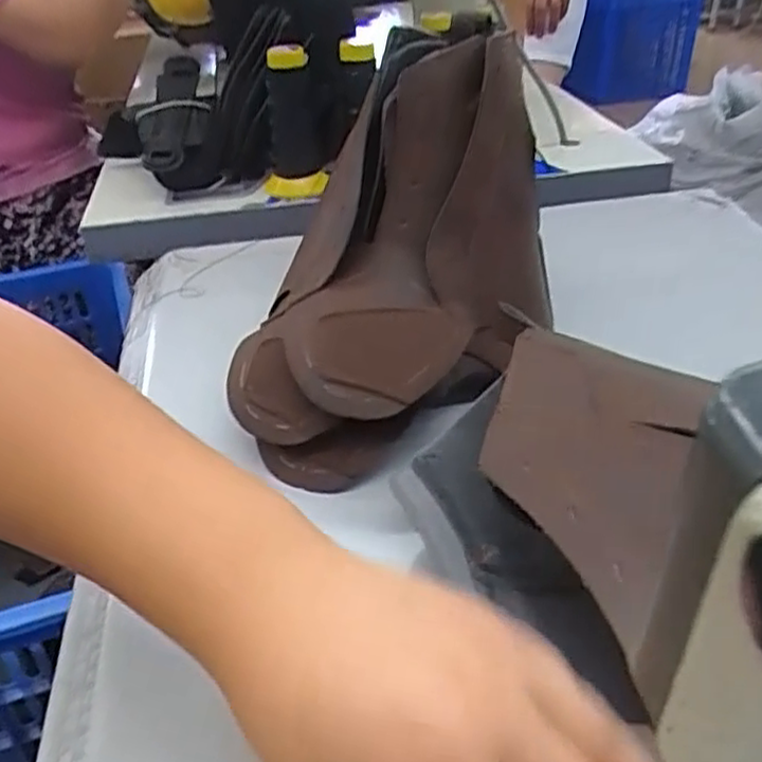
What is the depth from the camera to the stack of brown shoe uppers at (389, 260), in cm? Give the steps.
Edges: (512, 37), (290, 485)
Real span parallel to the image plane ≈ 28.7 cm
Span in pixels = √((512 − 290)² + (485 − 37)²) = 500 px
Focal length ≈ 760 px
Distance from the camera = focal length × real span ÷ span in pixels = 760 × 28.7 ÷ 500 = 43.6 cm
